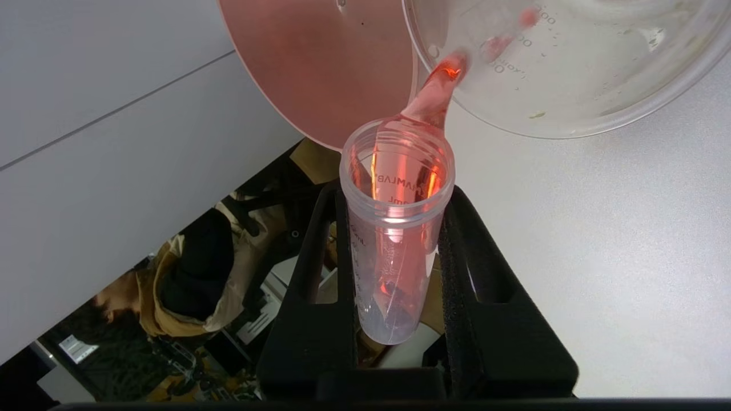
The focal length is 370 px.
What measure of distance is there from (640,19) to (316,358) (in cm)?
19.8

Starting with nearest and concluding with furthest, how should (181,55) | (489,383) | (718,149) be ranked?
(489,383), (718,149), (181,55)

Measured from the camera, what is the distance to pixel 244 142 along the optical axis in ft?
2.048

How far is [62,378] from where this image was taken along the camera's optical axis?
113.79 inches

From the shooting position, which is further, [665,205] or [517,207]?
[517,207]

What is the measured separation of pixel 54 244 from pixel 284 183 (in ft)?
2.544

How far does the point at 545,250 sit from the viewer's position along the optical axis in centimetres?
28.6

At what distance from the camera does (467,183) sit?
29.8cm

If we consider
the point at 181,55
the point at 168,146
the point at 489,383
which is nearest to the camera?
the point at 489,383

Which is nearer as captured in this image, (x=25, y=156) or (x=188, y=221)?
(x=25, y=156)

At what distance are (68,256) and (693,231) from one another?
0.620 m

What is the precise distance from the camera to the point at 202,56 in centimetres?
37.8

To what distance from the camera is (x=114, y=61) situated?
11.74 inches

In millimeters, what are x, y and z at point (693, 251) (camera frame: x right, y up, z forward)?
(192, -28, 211)

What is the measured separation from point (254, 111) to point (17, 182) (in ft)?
1.012

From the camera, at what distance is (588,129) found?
0.334ft

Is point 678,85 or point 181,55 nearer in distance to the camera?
point 678,85

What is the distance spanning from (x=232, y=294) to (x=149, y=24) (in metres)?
0.909

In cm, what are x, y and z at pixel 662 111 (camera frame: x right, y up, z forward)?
(14.8, 4.5, 17.9)

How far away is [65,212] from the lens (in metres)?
0.397

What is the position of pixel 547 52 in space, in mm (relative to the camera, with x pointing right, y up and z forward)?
(101, 81, 198)

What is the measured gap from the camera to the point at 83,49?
270 millimetres

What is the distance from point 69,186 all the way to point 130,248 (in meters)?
0.246
